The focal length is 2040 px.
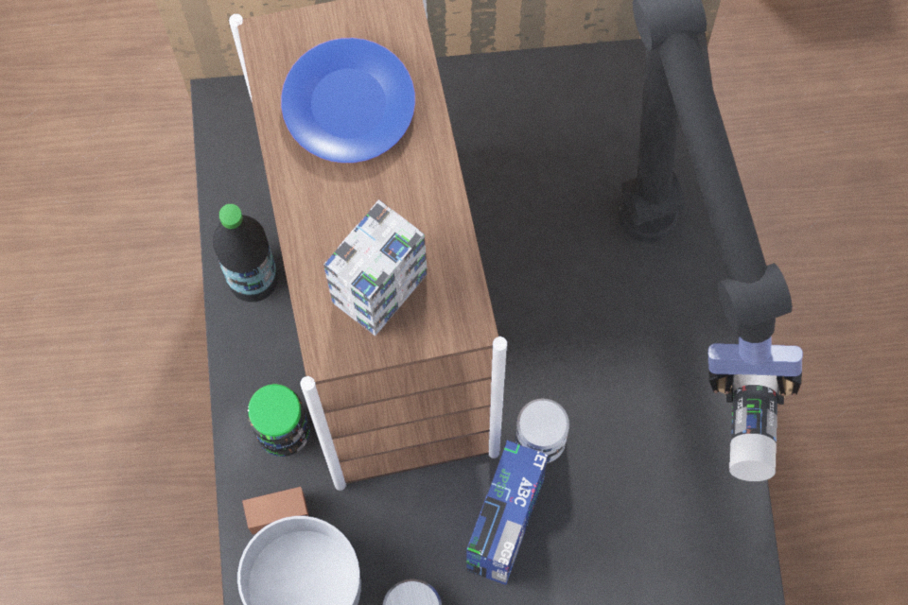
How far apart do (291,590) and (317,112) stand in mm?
798

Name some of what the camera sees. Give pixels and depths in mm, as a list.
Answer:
- box (376,267): 2262 mm
- block (274,508): 2920 mm

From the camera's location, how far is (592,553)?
2.95 meters

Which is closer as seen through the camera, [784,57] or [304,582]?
[304,582]

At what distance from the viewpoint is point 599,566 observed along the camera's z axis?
2.95 m

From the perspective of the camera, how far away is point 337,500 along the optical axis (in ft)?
9.77

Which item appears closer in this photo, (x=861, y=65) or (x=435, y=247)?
(x=435, y=247)

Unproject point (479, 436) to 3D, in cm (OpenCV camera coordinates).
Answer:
(3.7, 19.6, 299.0)

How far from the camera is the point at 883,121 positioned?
3.90m

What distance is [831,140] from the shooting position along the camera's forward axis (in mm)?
3886

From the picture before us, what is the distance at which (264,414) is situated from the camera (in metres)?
2.87

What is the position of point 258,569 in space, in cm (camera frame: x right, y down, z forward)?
(-28.2, 38.5, 294.8)

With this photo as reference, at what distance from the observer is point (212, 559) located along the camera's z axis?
3674 millimetres

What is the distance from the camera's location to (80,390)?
3762mm

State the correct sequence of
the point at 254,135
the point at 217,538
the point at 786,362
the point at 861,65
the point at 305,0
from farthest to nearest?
the point at 861,65, the point at 217,538, the point at 254,135, the point at 305,0, the point at 786,362

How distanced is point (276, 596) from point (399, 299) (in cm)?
72.6

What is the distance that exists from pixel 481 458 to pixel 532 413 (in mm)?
138

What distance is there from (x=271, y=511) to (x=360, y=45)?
2.503ft
